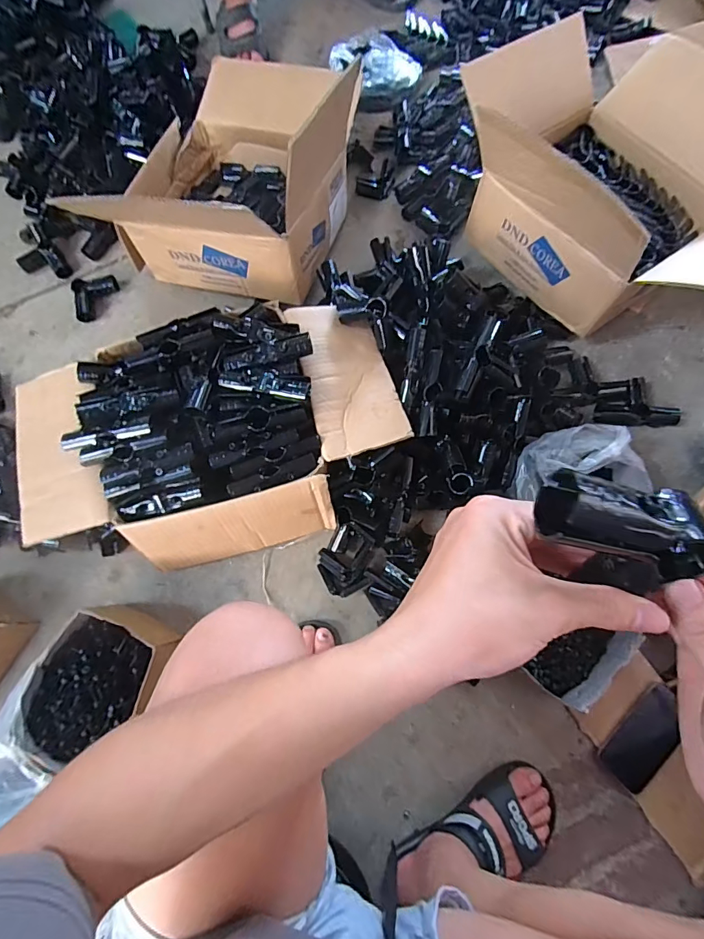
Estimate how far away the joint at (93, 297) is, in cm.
85.8
